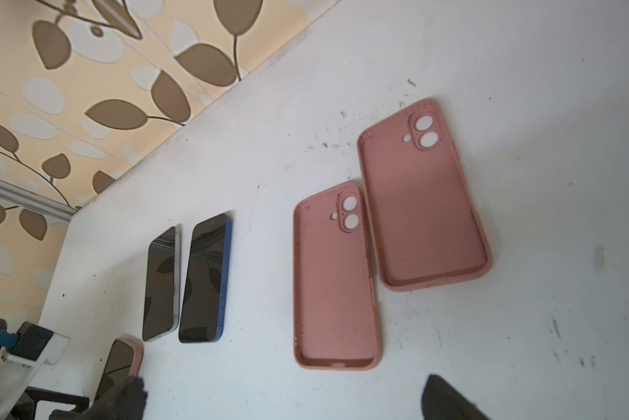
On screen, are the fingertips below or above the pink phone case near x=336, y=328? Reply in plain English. The fingertips appear below the pink phone case near x=336, y=328 in the frame.
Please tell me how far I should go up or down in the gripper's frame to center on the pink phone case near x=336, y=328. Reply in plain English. For the arm to point straight at the pink phone case near x=336, y=328, its up/down shift in the gripper's frame is 3.3 in down.
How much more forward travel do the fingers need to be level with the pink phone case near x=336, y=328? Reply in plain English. The forward distance from the fingertips along the approach axis to the pink phone case near x=336, y=328 is 4.4 in.
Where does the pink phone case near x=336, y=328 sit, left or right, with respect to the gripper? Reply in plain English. The pink phone case near x=336, y=328 is positioned to the gripper's right.
